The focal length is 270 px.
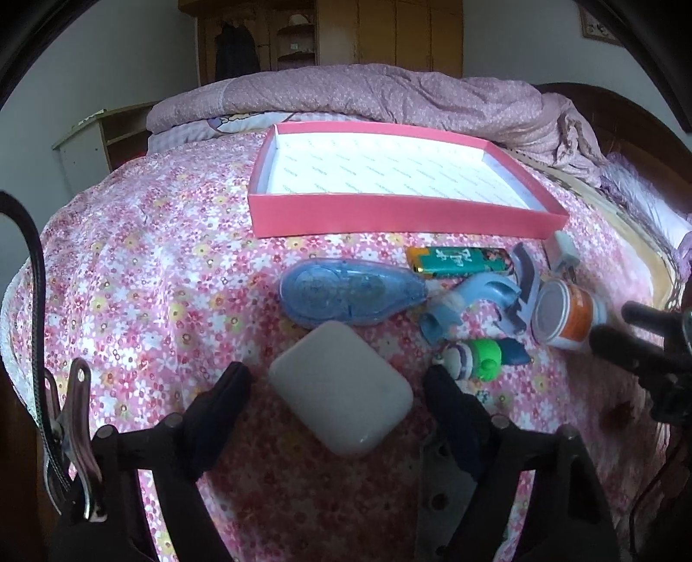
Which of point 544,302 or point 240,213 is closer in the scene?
point 544,302

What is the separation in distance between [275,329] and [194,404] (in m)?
0.06

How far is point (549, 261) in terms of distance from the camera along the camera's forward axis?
17.3 cm

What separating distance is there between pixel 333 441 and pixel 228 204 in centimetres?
19.4

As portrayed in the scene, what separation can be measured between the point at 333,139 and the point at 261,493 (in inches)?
12.72

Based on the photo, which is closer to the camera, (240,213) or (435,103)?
(240,213)

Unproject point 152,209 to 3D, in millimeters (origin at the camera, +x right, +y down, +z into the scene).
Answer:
(-164, -78, 189)

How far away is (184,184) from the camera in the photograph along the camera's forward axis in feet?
0.75

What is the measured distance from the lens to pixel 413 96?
608 millimetres

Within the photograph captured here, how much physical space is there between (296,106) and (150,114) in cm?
51.3

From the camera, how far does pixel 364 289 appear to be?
0.14 meters

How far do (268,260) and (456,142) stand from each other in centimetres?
29.2

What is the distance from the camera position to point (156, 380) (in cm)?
10.7

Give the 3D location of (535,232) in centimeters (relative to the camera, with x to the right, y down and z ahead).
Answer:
(17.9, -5.6, 18.2)

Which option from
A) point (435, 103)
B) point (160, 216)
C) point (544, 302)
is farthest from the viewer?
point (435, 103)

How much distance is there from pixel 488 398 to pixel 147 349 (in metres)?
0.18

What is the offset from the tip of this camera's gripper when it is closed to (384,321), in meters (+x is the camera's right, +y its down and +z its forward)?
(0.026, -0.021, 0.006)

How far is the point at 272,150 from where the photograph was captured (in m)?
0.24

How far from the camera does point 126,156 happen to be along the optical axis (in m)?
1.00

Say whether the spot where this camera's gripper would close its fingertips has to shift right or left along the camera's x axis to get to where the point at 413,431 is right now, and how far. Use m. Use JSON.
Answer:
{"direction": "right", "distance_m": 0.034}

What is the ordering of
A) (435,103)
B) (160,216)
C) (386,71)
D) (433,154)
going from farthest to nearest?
(386,71)
(435,103)
(433,154)
(160,216)

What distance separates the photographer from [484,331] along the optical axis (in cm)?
13.4

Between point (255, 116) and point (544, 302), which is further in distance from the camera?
point (255, 116)

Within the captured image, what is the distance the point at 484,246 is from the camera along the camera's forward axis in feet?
0.58

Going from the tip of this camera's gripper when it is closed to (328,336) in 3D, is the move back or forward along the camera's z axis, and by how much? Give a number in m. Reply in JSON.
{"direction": "back", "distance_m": 0.020}

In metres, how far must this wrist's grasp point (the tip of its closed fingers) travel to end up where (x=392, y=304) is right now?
0.04

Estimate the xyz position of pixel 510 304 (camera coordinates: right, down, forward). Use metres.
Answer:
(0.111, 0.005, 0.140)
